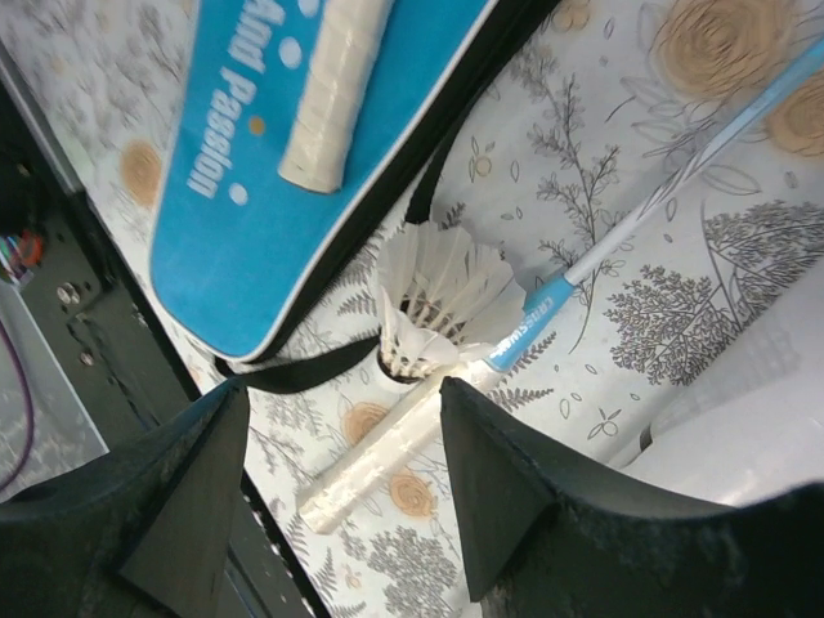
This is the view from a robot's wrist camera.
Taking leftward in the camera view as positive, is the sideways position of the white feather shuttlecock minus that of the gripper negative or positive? Negative
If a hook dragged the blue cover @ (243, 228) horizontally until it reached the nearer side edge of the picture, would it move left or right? Left
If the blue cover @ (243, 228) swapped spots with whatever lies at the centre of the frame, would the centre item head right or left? Left
